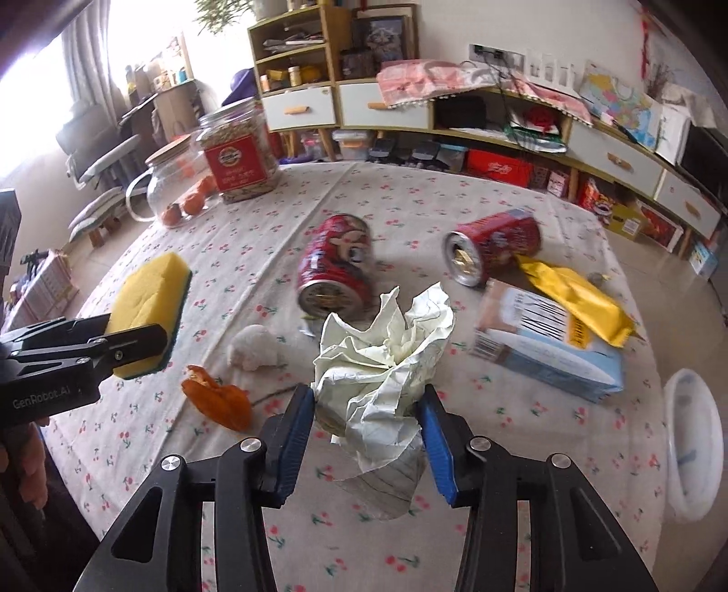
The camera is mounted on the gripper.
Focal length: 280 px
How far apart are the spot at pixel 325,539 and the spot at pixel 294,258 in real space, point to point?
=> 241 millimeters.
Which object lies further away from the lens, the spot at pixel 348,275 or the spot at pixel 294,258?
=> The spot at pixel 294,258.
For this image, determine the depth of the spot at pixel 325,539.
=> 126 millimeters.
